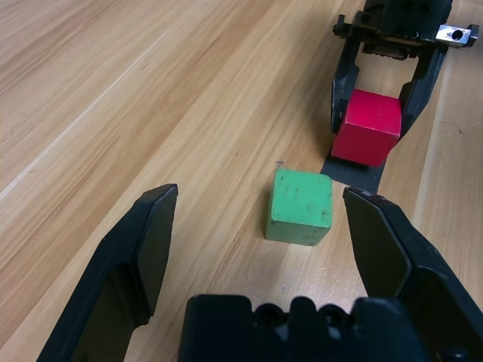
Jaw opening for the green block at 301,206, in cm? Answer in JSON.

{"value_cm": 4.1}

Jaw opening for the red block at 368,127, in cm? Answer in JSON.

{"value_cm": 4.2}

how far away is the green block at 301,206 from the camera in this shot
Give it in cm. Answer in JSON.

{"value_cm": 19.6}

